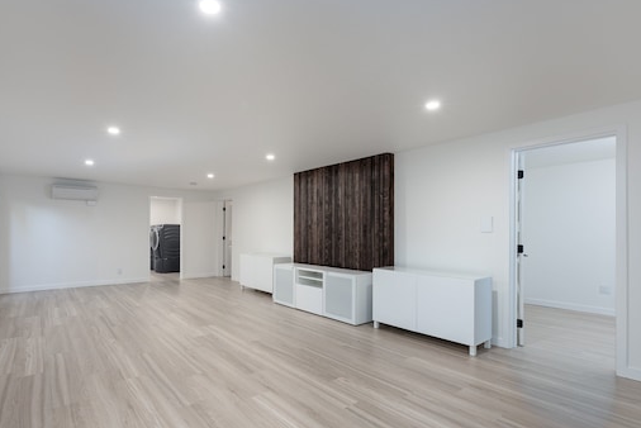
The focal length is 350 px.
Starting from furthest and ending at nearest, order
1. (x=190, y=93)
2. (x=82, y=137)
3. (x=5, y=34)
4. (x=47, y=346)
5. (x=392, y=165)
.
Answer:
(x=392, y=165)
(x=82, y=137)
(x=47, y=346)
(x=190, y=93)
(x=5, y=34)

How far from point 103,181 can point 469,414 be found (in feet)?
25.5

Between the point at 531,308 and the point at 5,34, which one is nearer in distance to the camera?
the point at 5,34

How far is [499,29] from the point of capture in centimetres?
199

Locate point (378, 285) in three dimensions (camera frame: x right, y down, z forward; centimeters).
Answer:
(69, 88, 429)

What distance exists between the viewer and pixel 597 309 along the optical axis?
535 cm

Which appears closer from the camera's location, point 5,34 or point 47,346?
point 5,34

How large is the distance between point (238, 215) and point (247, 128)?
480cm

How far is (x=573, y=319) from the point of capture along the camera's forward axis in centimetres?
497

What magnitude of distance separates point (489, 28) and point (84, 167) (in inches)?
243

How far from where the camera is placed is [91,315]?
4.55 meters

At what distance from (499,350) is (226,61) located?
12.0 ft

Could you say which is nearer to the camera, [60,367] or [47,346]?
[60,367]

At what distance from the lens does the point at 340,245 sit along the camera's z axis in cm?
529

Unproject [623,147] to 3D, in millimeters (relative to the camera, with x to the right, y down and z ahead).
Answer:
(2528, -546, 3149)

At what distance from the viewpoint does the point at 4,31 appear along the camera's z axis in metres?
1.84

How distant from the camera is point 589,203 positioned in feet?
18.4

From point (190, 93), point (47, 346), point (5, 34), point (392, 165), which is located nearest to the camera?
point (5, 34)

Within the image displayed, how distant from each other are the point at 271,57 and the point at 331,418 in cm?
229

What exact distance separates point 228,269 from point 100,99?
21.8ft

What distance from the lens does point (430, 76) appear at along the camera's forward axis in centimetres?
252

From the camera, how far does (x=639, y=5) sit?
5.97 feet

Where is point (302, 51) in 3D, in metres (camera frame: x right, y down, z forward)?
(-0.12, -0.96, 2.14)
